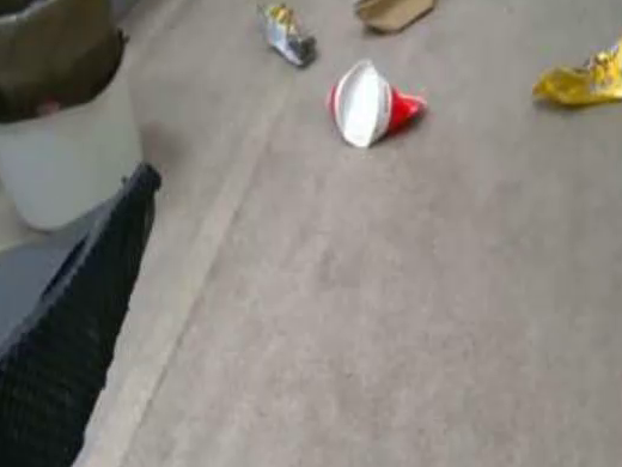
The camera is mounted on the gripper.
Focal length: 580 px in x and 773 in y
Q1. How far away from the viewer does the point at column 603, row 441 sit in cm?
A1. 53.5 cm.

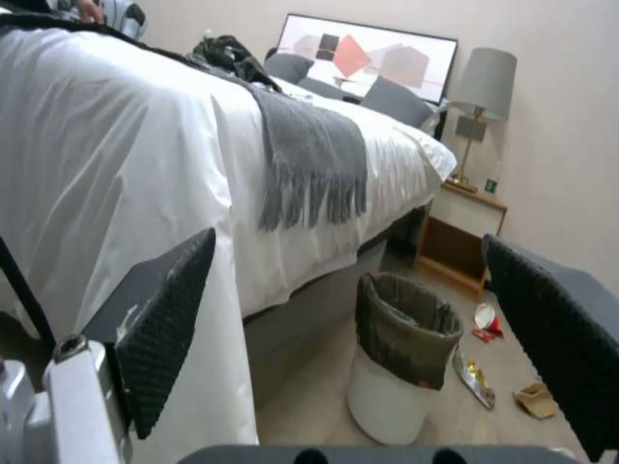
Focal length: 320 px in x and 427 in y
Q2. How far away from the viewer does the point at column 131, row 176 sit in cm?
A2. 39.1 cm.

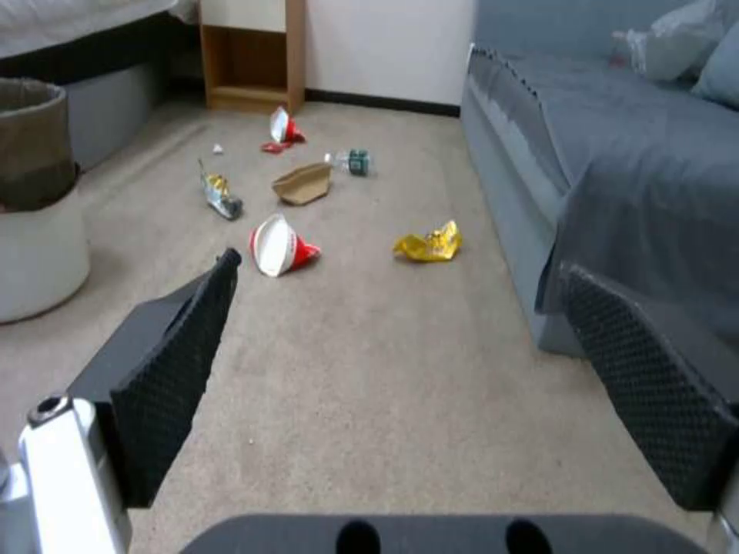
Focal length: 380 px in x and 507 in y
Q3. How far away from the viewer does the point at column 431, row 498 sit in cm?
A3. 46.4 cm.

